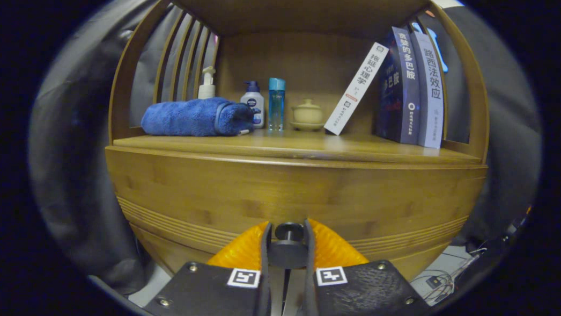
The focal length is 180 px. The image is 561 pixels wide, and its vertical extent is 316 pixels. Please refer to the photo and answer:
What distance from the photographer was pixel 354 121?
17.47 inches

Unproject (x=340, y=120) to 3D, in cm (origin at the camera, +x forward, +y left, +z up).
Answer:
(30.3, -11.0, 8.0)

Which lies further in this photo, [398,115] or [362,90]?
[362,90]

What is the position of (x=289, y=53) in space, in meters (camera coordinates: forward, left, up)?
(0.430, -0.021, 0.351)

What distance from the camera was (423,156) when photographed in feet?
0.43

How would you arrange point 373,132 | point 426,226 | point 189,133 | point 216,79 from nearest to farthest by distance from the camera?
point 426,226 < point 189,133 < point 373,132 < point 216,79

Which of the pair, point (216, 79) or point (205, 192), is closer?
point (205, 192)

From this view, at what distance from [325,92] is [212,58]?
37.3 cm

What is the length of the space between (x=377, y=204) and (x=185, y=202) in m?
0.19

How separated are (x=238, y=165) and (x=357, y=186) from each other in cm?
10.3

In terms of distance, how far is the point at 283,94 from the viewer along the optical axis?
0.40 meters

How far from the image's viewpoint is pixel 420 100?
8.13 inches

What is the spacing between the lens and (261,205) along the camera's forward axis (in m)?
0.15

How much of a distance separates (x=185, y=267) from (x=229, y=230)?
0.10 meters

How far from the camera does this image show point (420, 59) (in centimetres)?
17.6

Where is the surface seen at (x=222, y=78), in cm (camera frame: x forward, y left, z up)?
(47.3, 18.4, 28.0)

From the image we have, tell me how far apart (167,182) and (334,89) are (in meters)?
0.47

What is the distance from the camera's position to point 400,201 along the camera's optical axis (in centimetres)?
13.7

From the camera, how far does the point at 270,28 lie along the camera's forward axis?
1.286ft

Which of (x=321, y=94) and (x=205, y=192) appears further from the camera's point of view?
(x=321, y=94)

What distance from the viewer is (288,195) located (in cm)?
14.4

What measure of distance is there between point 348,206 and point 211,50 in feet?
1.95

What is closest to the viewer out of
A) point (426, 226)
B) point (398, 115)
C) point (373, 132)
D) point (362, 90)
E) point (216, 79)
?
point (426, 226)
